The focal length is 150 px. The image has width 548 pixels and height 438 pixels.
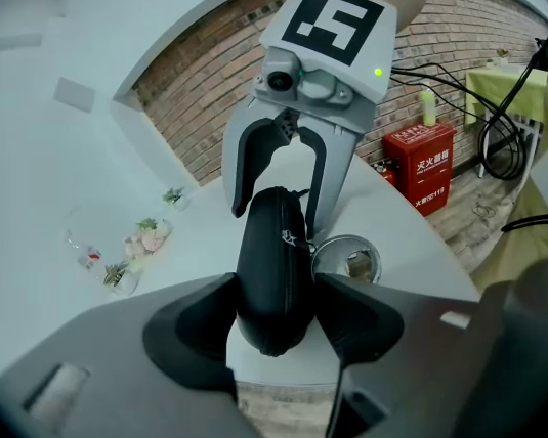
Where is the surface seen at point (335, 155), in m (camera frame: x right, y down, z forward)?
(0.047, -0.048, 0.106)

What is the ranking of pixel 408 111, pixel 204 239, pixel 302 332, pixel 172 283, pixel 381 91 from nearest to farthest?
pixel 381 91 < pixel 302 332 < pixel 172 283 < pixel 204 239 < pixel 408 111

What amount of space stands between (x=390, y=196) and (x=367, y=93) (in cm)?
12.0

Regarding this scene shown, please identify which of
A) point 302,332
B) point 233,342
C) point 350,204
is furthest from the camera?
point 350,204

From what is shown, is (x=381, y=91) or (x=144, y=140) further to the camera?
(x=144, y=140)

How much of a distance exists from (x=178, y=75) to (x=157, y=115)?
24.1cm

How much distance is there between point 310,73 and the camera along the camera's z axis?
79 millimetres

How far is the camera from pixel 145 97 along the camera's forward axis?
519mm

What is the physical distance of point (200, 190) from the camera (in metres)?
0.612

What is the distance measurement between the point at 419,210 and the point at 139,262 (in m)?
1.262

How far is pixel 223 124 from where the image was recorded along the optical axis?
0.639 metres

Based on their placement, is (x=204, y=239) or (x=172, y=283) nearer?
(x=172, y=283)

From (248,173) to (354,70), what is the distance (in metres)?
0.121

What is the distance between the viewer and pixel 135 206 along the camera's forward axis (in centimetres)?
59.7

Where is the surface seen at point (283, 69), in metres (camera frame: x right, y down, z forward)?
(0.006, -0.095, 0.072)

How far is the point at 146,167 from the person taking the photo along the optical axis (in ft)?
1.913

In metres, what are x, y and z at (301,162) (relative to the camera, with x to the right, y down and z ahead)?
(0.063, -0.128, 0.330)

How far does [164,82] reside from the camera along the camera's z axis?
48.3 centimetres

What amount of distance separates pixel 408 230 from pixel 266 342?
150 millimetres

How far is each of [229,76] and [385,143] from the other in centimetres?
81.3

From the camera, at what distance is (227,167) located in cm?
13.4

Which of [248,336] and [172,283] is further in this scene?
[172,283]

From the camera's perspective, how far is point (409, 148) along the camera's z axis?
48.2 cm
